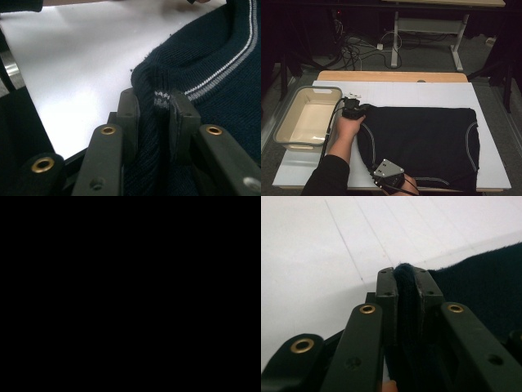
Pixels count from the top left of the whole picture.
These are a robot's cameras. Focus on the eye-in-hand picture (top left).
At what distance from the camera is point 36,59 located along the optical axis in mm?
154

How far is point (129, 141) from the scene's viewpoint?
0.075 m

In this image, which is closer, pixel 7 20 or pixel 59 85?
pixel 59 85

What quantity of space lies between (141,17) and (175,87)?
13.1 centimetres

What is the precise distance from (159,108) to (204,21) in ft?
0.429

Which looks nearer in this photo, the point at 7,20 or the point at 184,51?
the point at 184,51

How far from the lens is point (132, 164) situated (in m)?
0.078

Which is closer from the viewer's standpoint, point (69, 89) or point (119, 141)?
point (119, 141)

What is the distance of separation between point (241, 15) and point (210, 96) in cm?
12.4

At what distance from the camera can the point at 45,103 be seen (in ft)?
0.434

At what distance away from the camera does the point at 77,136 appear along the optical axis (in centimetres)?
12.1

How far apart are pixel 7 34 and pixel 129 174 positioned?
17.6 cm

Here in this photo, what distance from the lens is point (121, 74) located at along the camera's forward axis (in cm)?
15.2

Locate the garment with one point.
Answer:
(250, 82)

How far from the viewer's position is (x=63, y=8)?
0.201 metres

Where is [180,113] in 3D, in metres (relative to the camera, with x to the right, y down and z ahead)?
(0.021, 0.007, 0.073)

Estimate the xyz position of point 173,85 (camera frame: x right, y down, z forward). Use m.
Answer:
(0.024, -0.007, 0.100)

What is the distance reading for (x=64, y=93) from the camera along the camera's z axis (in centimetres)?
13.8
